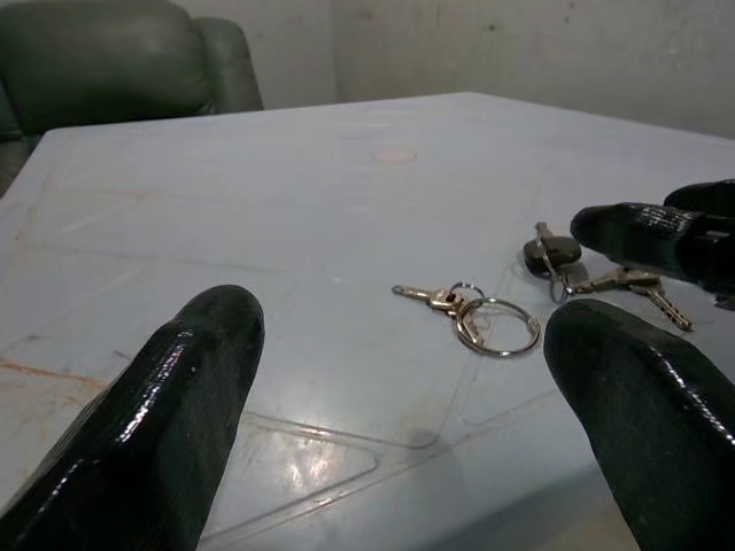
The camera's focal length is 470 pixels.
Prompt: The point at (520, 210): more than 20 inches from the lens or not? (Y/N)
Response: N

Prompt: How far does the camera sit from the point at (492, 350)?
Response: 9.1 inches from the camera.

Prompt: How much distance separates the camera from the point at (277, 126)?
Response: 30.4 inches.

